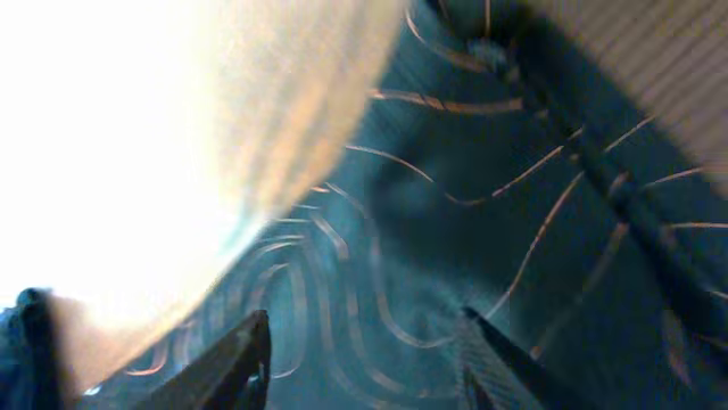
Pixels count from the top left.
How far is the patterned cloth at pixel x=455, y=228 from where the picture was taken?
About 5 inches
Which way, up or down in the wrist camera picture, should the jaws move so they point straight at the patterned cloth at pixel x=455, y=228?
Up
